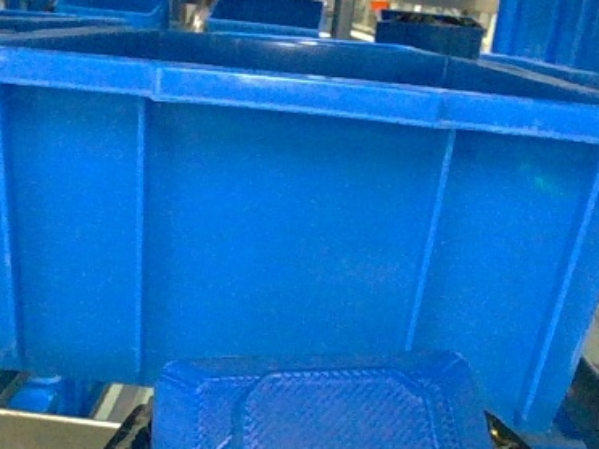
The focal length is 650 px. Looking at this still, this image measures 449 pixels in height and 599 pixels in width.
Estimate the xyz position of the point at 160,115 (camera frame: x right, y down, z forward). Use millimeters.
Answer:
(-61, -47, 287)

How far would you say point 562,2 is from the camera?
31.99 inches

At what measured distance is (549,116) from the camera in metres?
0.280

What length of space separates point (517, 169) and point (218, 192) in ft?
0.433

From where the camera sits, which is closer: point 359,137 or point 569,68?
point 359,137

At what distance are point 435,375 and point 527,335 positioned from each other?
0.861ft

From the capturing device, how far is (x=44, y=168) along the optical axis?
0.972 feet

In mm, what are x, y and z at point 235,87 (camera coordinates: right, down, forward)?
(-26, -56, 273)

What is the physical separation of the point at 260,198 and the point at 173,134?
0.157 feet

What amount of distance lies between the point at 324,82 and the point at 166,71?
6.5cm

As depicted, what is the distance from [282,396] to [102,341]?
0.887 feet

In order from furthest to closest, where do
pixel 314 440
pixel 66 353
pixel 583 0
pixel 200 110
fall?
pixel 583 0, pixel 66 353, pixel 200 110, pixel 314 440

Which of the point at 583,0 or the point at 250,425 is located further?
the point at 583,0

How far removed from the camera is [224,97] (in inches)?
10.78

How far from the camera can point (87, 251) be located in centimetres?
30.9

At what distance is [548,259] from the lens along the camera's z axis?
310 millimetres

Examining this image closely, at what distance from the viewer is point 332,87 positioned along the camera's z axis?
0.273 metres

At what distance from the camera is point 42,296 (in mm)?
318

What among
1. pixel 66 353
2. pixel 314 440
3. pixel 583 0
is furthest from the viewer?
pixel 583 0

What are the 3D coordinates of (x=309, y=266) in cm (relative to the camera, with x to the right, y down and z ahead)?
(0.5, 2.0, 30.9)

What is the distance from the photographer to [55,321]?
0.322 metres

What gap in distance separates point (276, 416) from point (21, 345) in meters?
0.292

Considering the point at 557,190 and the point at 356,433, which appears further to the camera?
the point at 557,190
